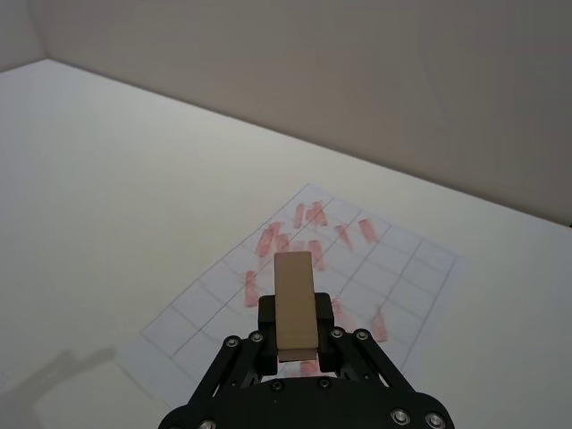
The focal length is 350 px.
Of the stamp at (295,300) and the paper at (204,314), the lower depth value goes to the stamp.
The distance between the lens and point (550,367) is 0.285 meters.
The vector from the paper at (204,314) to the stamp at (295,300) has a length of 0.179 meters.
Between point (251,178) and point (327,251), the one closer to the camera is point (327,251).
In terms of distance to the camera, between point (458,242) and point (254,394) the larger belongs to point (458,242).
